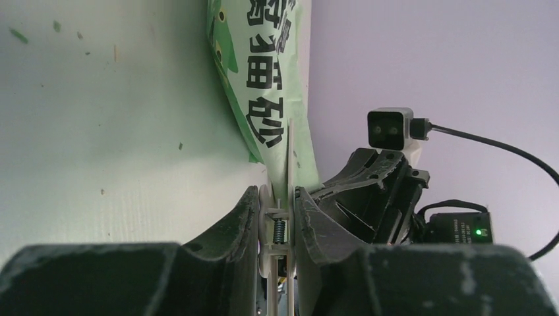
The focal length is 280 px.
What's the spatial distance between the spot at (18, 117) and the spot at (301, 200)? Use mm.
Around 121 millimetres, point to point.

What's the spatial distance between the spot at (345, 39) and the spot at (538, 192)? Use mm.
Around 592 millimetres, point to point.

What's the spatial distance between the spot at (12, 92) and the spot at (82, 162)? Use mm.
Around 42 millimetres, point to point.

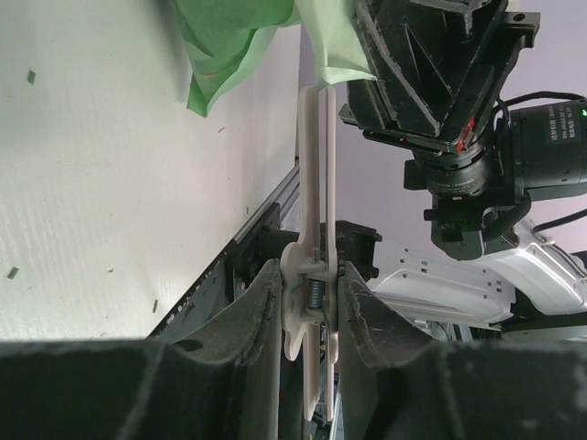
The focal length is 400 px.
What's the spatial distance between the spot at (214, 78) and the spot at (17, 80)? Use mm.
Around 121 millimetres, point to point.

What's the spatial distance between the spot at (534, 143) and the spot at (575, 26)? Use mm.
Around 517 millimetres, point to point.

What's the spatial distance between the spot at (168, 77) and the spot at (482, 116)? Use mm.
Around 203 millimetres, point to point.

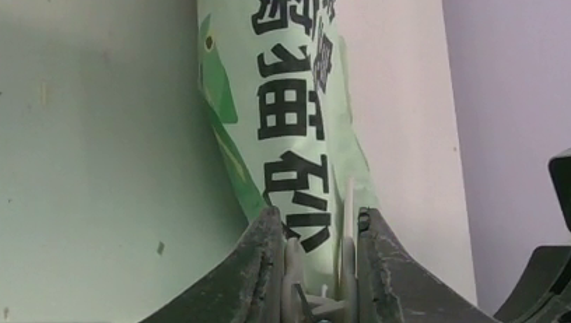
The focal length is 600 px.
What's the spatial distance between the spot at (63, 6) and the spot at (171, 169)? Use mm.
Around 83 millimetres, point to point.

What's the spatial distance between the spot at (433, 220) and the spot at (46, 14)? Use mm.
Around 466 millimetres, point to point.

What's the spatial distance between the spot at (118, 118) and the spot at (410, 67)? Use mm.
Around 425 millimetres, point to point.

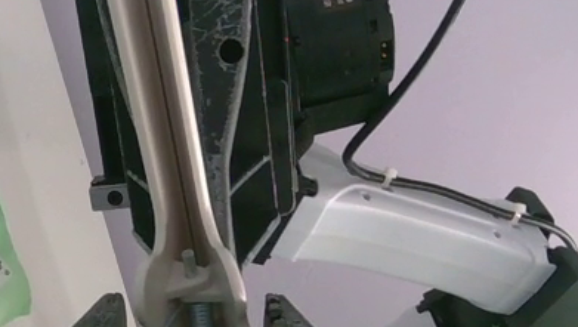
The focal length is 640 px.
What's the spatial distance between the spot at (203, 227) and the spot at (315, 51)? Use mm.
Around 167 millimetres, point to point.

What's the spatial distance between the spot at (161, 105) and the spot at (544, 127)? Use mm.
Around 782 millimetres, point to point.

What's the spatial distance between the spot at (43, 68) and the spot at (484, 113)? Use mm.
Around 544 millimetres, point to point.

